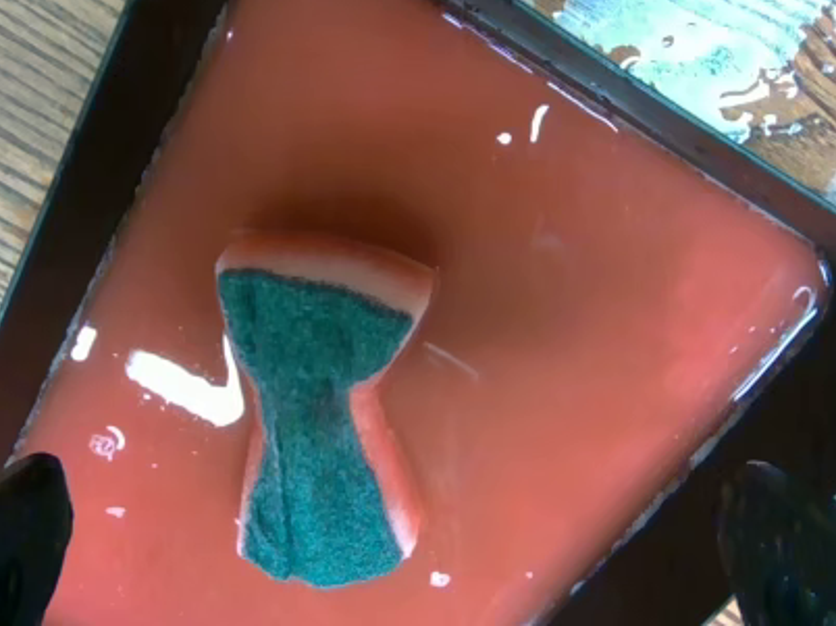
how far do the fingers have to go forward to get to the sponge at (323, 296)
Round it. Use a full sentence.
The approach depth from the fingertips to the sponge at (323, 296) is about 7 centimeters.
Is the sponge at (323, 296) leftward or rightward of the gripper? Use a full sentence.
To grasp the sponge at (323, 296), the jaws have to slide left.
